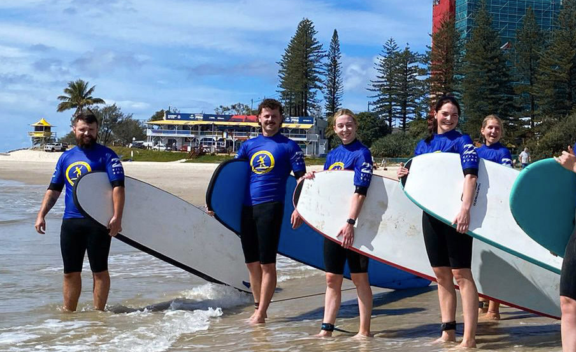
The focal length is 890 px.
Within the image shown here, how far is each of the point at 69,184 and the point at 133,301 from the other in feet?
4.66

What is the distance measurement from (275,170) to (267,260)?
621 millimetres

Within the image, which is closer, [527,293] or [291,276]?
[527,293]

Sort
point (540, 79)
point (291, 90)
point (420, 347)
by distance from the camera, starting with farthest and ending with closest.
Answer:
point (291, 90)
point (540, 79)
point (420, 347)

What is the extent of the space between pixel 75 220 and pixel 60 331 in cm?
91

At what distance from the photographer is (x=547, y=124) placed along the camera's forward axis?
52.0 metres

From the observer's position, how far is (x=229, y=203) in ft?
23.3

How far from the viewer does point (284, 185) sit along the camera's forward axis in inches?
242

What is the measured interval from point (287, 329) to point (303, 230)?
1487 mm

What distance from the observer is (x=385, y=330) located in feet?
20.2

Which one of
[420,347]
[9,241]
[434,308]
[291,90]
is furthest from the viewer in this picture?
[291,90]

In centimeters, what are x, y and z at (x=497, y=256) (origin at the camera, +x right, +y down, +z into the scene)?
(142, 55, 592)

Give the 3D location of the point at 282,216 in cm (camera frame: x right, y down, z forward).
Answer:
(-3, 28, 616)

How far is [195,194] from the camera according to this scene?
88.1 feet

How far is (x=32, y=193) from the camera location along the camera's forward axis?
32.6m

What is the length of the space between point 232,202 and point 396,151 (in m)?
52.6

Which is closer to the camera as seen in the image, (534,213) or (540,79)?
(534,213)

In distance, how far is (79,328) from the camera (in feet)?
21.1

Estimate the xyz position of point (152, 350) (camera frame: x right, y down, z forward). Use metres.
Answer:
(-0.81, 1.07, 5.60)

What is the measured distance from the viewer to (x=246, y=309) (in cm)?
740

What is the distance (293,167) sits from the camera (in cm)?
611

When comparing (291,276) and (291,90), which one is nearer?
(291,276)

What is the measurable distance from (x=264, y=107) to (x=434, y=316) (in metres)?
2.09
